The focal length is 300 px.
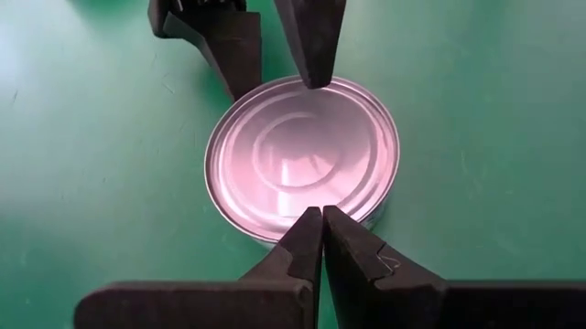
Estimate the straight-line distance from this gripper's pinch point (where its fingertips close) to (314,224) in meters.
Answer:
0.022

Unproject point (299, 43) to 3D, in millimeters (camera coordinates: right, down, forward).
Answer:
(2, -46, 111)

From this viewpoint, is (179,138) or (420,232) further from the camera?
(179,138)

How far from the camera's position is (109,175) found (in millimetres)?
172

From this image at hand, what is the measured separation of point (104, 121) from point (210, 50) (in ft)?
0.295

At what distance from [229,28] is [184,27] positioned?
0.084ft

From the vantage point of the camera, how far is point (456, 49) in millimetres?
169

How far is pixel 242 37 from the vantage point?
0.586 feet

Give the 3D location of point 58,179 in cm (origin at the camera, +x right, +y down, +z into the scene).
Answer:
(-14.5, 0.8, 17.9)

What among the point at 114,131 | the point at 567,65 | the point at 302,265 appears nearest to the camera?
the point at 302,265

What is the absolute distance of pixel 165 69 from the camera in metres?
0.209

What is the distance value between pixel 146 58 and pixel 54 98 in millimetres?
74

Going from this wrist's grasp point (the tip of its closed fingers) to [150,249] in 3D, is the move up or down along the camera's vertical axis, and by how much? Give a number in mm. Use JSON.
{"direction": "down", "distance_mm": 21}

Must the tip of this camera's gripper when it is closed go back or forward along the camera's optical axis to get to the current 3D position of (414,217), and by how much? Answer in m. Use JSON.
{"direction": "forward", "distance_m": 0.020}

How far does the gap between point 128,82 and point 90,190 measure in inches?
3.30

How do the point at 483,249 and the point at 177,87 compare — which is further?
the point at 177,87

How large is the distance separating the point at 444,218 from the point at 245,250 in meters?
0.089

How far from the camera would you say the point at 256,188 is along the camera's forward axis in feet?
0.394

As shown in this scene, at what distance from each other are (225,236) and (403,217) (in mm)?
82

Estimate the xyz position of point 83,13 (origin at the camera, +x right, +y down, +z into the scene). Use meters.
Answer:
(-0.193, -0.141, 0.268)

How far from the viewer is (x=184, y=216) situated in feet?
0.494

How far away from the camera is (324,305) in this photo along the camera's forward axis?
4.70 inches

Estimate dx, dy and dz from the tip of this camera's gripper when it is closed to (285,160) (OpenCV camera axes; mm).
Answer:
(-14, -22, 14)

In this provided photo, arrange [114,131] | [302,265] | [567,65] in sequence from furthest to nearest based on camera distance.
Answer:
1. [114,131]
2. [567,65]
3. [302,265]

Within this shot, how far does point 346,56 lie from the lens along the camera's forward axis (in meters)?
0.182

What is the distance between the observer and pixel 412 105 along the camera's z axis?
15.7cm

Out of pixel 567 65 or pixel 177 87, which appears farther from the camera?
pixel 177 87
